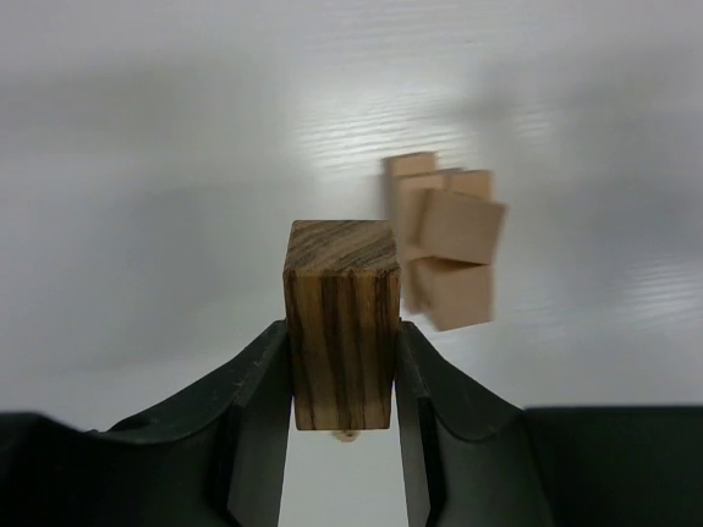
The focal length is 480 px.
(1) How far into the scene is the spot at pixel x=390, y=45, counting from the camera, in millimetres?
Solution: Around 249 millimetres.
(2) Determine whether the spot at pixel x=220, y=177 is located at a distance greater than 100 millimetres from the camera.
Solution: Yep.
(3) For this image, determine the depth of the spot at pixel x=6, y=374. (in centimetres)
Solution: Around 26.4 centimetres.
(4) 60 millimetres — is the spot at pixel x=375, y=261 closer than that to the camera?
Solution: Nope.
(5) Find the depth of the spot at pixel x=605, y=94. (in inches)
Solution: Around 10.7 inches.
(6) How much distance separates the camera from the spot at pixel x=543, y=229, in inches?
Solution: Around 11.4 inches.
